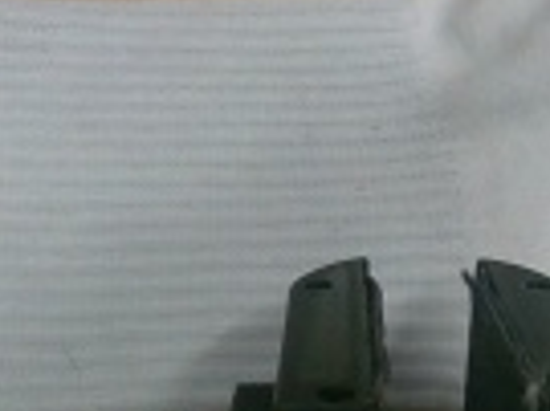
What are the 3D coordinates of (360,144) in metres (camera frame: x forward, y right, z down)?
(0.131, 0.013, -0.009)

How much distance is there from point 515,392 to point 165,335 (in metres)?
0.055

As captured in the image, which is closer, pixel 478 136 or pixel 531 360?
pixel 531 360

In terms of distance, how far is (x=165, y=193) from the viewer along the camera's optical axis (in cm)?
12.8

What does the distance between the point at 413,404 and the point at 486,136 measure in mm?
46

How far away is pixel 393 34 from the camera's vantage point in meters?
0.141

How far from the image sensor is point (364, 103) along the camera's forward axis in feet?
0.442

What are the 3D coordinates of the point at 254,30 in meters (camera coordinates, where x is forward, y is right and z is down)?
(0.142, -0.003, -0.027)

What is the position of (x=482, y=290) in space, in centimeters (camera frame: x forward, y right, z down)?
(9.1, 2.2, 0.9)

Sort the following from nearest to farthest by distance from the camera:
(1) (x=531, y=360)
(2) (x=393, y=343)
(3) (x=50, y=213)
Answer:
1. (1) (x=531, y=360)
2. (2) (x=393, y=343)
3. (3) (x=50, y=213)

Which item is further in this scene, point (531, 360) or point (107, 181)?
point (107, 181)

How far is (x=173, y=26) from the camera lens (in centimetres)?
14.2

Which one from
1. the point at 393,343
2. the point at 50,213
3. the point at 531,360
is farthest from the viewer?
the point at 50,213

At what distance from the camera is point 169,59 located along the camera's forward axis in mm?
139

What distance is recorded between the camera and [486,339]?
3.41 inches

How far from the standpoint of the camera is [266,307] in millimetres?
119

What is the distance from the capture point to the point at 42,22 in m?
0.141

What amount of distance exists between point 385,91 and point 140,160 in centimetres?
3.8

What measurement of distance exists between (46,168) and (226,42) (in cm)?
3.4

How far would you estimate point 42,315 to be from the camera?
11.9cm

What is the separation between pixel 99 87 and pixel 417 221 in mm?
51

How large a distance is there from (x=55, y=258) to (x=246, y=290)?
0.026 m

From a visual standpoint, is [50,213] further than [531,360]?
Yes
